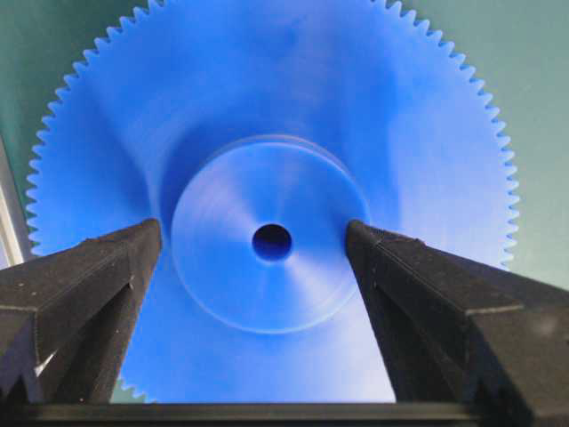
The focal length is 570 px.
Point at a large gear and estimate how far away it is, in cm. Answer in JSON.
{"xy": [266, 99], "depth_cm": 16.1}
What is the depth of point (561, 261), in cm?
18.9
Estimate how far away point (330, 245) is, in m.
0.169
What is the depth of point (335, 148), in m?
0.166
